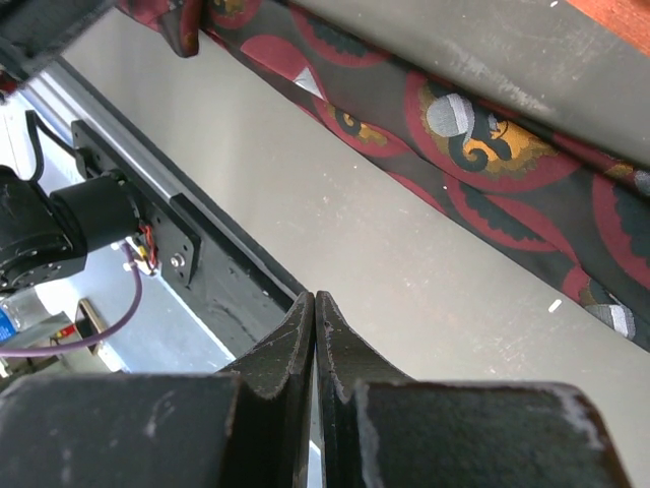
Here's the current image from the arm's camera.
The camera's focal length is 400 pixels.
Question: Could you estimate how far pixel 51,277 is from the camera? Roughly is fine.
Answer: Pixel 51,277 lies at roughly 13 inches from the camera.

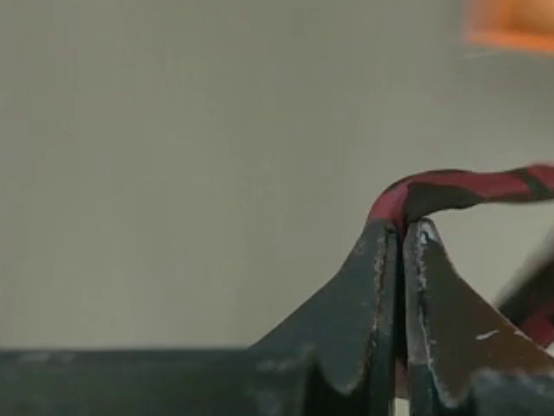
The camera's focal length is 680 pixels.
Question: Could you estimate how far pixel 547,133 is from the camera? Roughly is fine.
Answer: Pixel 547,133 lies at roughly 13 inches from the camera.

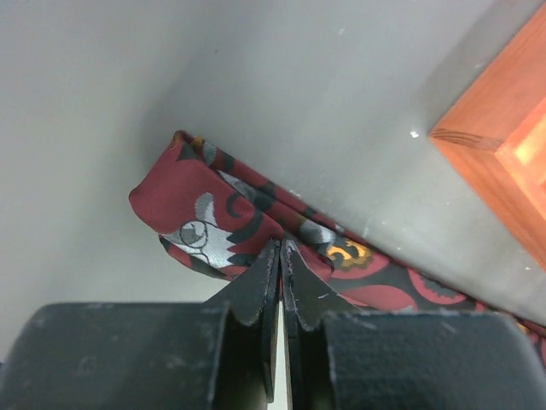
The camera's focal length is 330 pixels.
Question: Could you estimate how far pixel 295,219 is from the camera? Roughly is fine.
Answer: Pixel 295,219 lies at roughly 7 inches from the camera.

